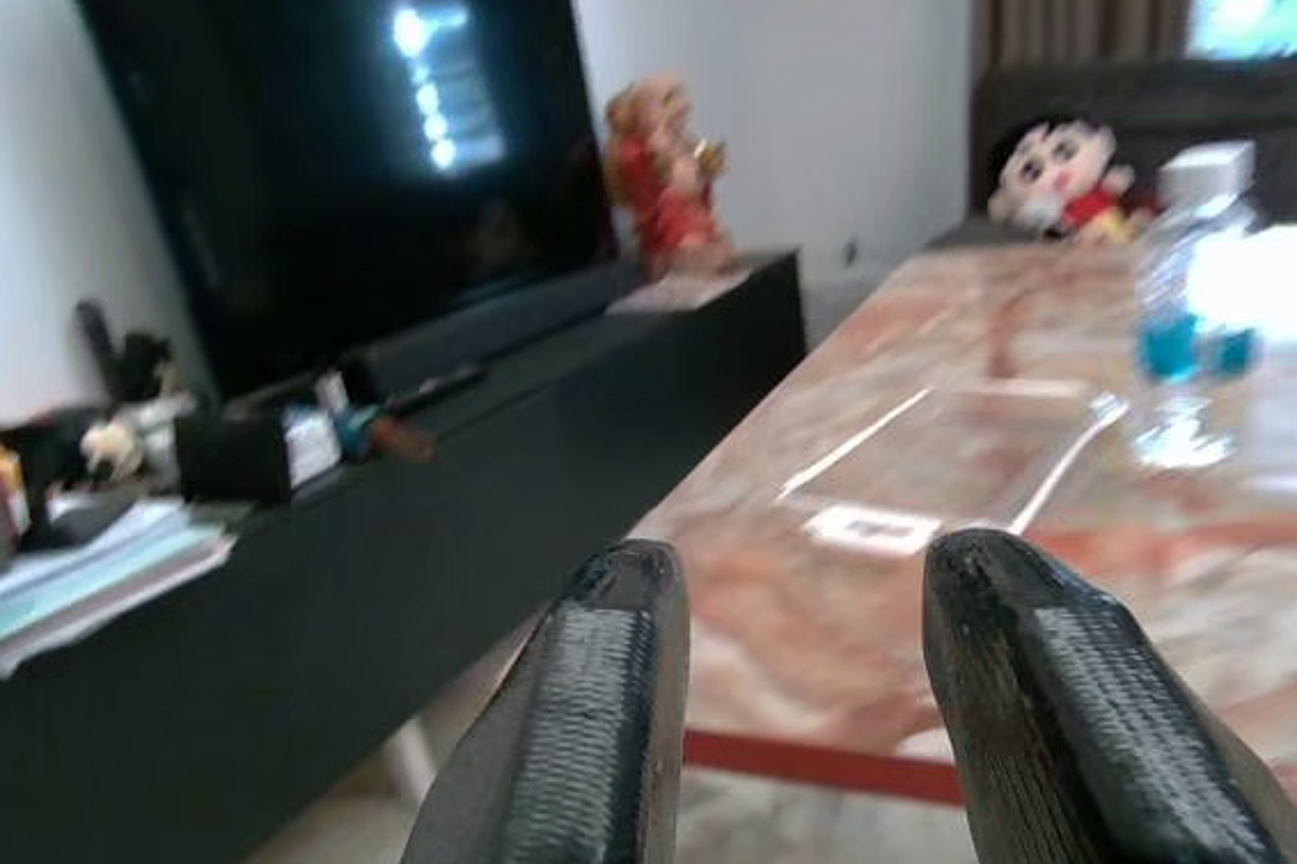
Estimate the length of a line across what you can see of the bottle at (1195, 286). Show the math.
Real span: about 14.5 cm
Edge pixels: (1193, 467), (1198, 148)
Span in pixels = sqrt((1198 - 1193)^2 + (467 - 148)^2) = 319 px
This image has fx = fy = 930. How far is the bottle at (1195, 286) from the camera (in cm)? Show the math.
Distance = focal length * real span / span in pixels = 930 * 14.5 / 319 = 42.3 cm
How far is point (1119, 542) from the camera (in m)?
0.385
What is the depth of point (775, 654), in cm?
33.9
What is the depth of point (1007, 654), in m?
0.072
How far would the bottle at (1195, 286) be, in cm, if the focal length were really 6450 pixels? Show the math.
Distance = focal length * real span / span in pixels = 6450 * 14.5 / 319 = 293.2 cm
